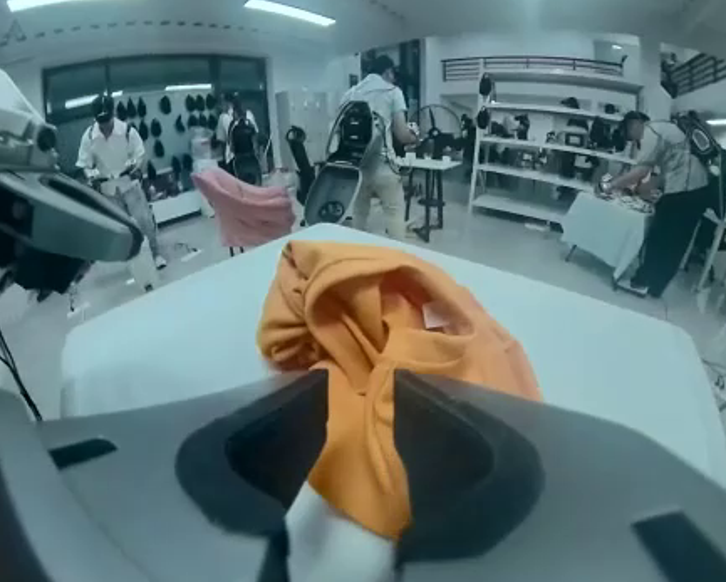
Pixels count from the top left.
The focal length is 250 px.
Q1. distance camera pixel x=344, y=252
I need it in feet.
A1. approximately 0.7 ft

Q2. Give the depth of the pale label seen at x=438, y=317 relative to the camera. I need it in feet.
A2. approximately 0.6 ft

Q3. I'm wondering how far the pale label seen at x=438, y=317 is from pixel x=242, y=72. I need it in feet.
A3. approximately 17.0 ft

